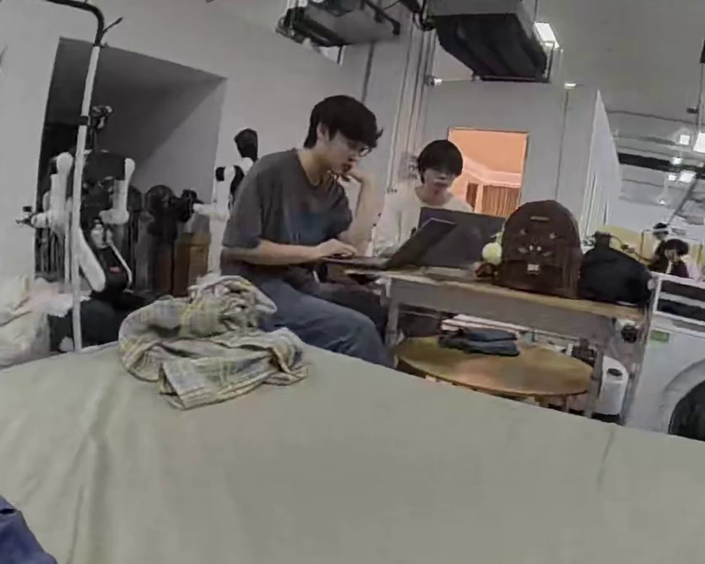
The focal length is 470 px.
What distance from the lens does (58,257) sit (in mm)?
3534

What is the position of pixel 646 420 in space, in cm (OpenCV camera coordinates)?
(76.0, 34.3, 102.7)

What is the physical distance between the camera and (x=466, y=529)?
0.410m

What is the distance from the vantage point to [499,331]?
6.362 ft

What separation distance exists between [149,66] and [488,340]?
4.258m

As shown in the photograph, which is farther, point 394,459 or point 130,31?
point 130,31

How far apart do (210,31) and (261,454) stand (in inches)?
200.08

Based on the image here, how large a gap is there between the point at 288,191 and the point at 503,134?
5127mm

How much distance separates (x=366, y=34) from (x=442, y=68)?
4.127 feet

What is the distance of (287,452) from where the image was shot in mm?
557

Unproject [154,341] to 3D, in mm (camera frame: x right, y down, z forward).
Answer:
(-380, 98, 863)

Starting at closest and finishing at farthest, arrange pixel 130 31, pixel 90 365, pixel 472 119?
pixel 90 365
pixel 130 31
pixel 472 119

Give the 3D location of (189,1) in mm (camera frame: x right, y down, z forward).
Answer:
(-1756, -2878, 4259)

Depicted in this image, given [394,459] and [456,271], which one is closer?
[394,459]

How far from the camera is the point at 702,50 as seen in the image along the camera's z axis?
510.7 centimetres

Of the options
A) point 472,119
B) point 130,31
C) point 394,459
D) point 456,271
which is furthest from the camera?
point 472,119

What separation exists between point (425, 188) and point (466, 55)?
4067 millimetres

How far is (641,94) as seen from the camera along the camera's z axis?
5987 mm

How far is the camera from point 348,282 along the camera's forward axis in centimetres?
174.2

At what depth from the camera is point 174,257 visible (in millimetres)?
4562

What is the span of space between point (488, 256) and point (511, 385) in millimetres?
415

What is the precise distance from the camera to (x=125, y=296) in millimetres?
2723

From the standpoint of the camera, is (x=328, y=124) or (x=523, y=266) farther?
(x=328, y=124)
